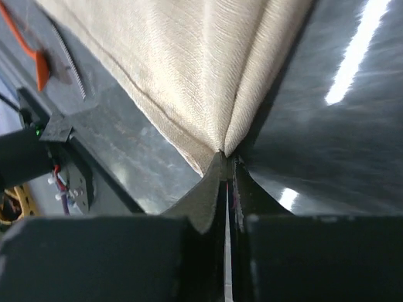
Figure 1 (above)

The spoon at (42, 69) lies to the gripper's left.
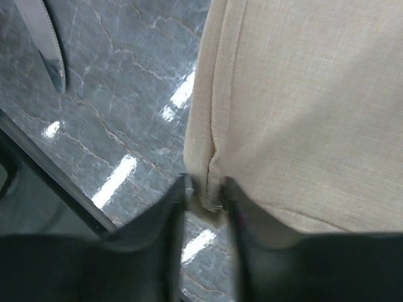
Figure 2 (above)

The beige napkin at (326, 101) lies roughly eight centimetres from the fingertips.
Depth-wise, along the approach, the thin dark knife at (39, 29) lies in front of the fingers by eleven centimetres.
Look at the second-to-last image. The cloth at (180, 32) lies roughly seven centimetres from the fingertips.
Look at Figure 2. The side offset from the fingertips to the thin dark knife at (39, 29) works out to twelve centimetres left.
